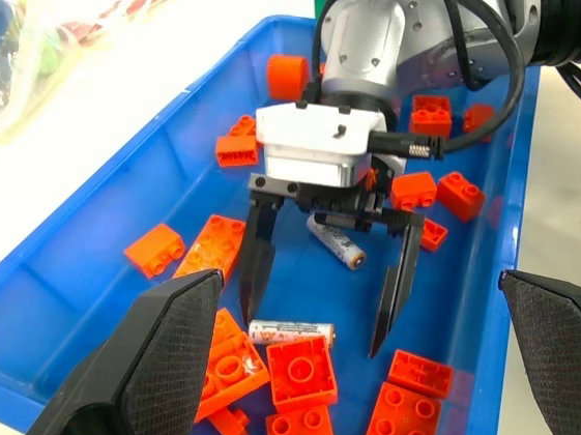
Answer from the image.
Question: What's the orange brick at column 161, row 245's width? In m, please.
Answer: 0.030

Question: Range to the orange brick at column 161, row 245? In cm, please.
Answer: 25.0

